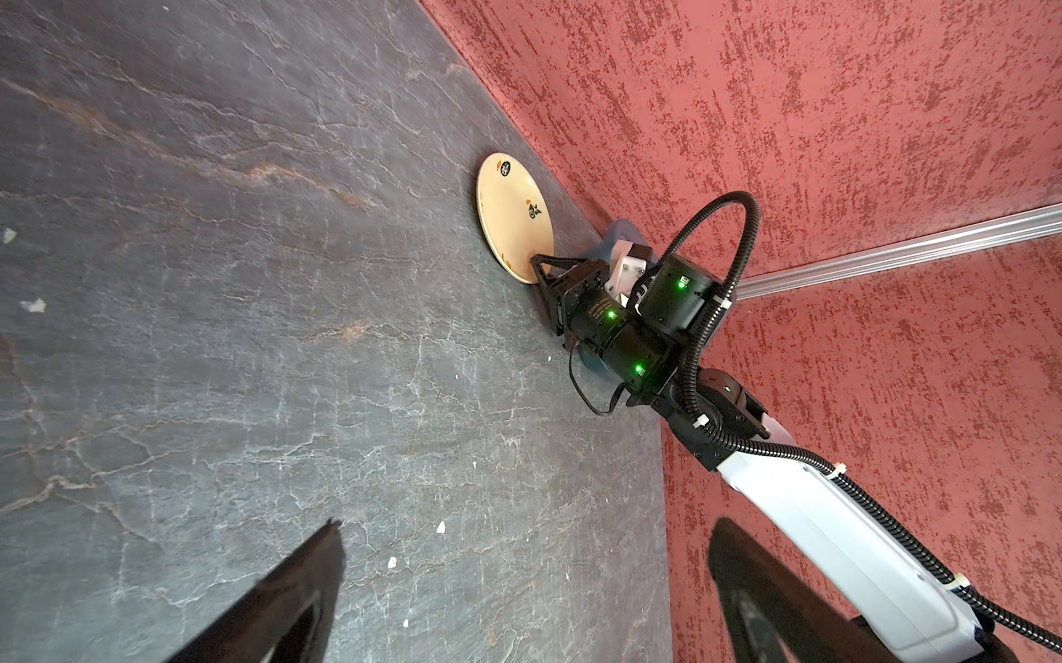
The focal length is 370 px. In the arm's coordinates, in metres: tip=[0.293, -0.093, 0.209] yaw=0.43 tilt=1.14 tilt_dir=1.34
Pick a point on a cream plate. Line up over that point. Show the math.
Cream plate: at (512, 216)
Going straight down, the gripper lands at: (229, 504)
Error right in the picture: about 0.234 m
Error up in the picture: about 0.301 m
Picture right, in the arm's axes = (cos(yaw), sin(yaw)) = (cos(0.43), sin(0.43)) = (0.909, 0.417)
Picture up, in the arm's axes = (-sin(yaw), cos(yaw)) = (-0.417, 0.909)
Move = error right * picture right + error up * picture up = 0.234 * (0.909, 0.417) + 0.301 * (-0.417, 0.909) = (0.087, 0.371) m
Target = tip + move = (0.293, -0.093) + (0.087, 0.371) = (0.380, 0.278) m
Length of the move = sqrt(0.087^2 + 0.371^2) = 0.381 m
Lined up before moving (within 0.02 m)? 0.381 >= 0.02, so no
